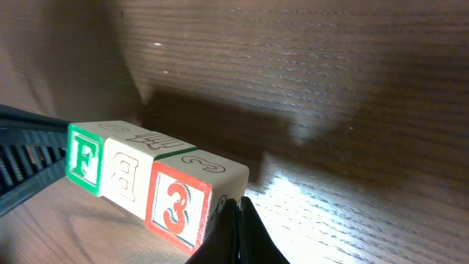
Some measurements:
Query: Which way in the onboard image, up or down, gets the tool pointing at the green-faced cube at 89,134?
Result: That's a move up.
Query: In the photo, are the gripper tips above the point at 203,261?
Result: Yes.
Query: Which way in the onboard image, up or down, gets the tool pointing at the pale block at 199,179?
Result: That's a move up.
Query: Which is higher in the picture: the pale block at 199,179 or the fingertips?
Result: In the picture, the pale block at 199,179 appears higher than the fingertips.
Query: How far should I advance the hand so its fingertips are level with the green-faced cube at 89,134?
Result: The green-faced cube at 89,134 is 30 millimetres ahead.
